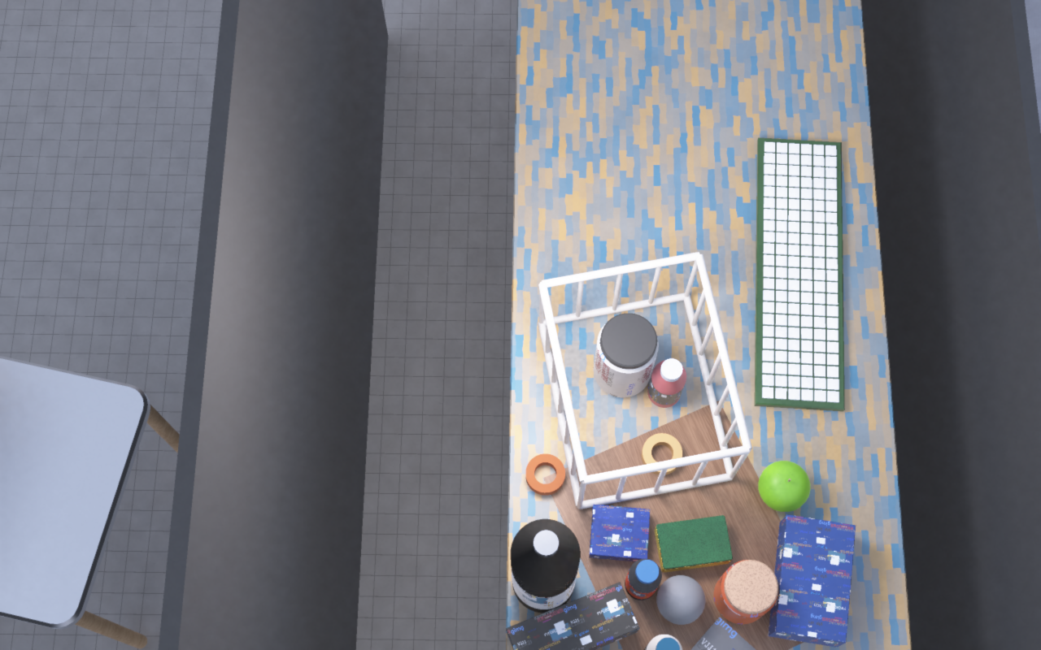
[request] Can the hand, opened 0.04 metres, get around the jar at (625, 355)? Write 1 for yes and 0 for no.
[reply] 0
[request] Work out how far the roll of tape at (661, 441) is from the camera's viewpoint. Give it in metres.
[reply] 1.97 metres.
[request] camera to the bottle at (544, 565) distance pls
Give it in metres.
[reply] 1.66 metres.
